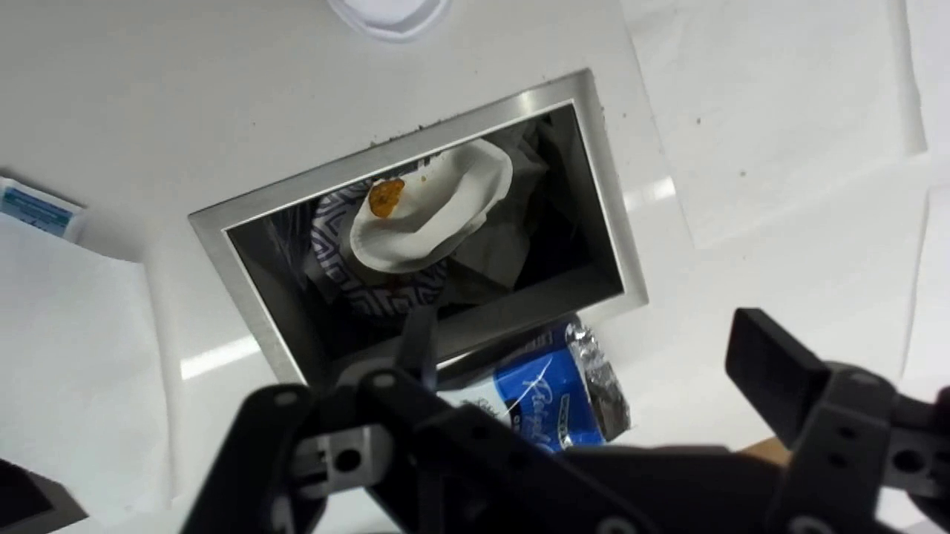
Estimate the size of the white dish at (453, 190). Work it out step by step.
Real size ≈ 17.9 cm
Opposite edges: (355, 256), (511, 165)
Size in pixels = √((511 - 355)² + (256 - 165)²) = 181 px
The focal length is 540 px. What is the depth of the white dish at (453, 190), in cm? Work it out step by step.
Depth = focal length · real size / size in pixels = 540 · 17.9 / 181 = 53.4 cm
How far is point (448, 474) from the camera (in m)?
0.090
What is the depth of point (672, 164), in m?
0.399
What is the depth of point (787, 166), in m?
0.412
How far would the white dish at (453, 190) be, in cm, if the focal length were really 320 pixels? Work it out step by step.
Depth = focal length · real size / size in pixels = 320 · 17.9 / 181 = 31.6 cm
